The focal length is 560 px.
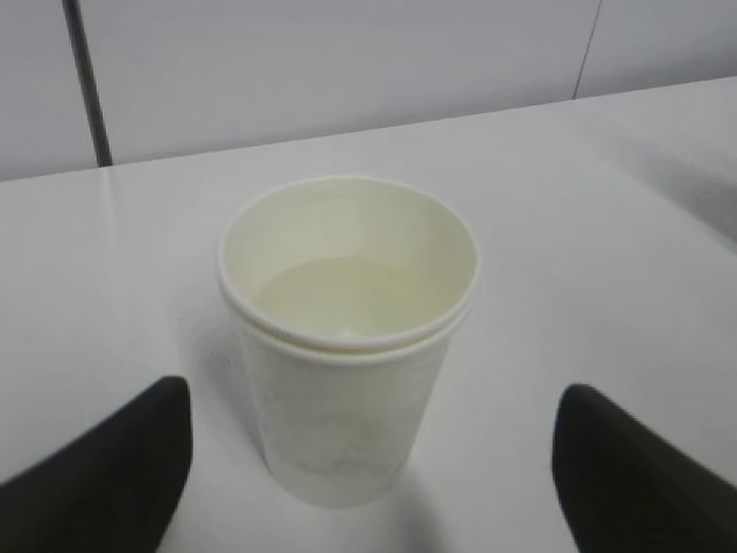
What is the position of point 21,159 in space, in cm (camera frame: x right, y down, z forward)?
(-20.2, -5.7, 33.2)

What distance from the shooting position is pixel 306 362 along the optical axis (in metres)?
0.122

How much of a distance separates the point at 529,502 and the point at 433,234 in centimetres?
9.2

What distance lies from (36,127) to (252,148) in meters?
0.125

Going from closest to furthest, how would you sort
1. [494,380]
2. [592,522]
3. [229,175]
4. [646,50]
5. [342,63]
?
[592,522]
[494,380]
[229,175]
[342,63]
[646,50]

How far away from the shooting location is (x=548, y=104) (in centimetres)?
48.5

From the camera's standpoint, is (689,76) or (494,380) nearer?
(494,380)

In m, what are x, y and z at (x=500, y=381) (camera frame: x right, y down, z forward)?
(0.052, 0.049, 0.223)

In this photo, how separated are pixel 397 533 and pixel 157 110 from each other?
0.933 feet

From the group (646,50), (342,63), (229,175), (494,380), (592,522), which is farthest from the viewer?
(646,50)

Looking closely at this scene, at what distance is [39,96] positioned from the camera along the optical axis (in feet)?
1.034

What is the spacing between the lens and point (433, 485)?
7.26 inches

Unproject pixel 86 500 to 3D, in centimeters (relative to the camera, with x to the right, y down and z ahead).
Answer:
(-3.8, 3.3, 7.8)

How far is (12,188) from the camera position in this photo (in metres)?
0.318

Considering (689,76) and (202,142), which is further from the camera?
(689,76)

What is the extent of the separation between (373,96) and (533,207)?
5.95 inches

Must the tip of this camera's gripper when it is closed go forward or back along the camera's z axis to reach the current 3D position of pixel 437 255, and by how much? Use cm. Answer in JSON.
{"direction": "forward", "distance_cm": 4.7}

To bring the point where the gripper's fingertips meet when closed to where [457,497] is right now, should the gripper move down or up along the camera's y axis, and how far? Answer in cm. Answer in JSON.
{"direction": "down", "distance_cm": 4.5}

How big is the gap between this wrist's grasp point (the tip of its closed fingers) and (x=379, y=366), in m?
0.009

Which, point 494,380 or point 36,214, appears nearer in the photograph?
point 494,380

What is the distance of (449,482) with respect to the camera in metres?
0.186

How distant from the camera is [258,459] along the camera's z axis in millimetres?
189

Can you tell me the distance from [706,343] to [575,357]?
0.207 feet

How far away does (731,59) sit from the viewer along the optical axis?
581mm

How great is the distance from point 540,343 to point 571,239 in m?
0.093

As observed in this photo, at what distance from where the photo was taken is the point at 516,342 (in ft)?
0.795

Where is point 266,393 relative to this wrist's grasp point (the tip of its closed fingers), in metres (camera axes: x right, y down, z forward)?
(-0.028, 0.003, 0.024)
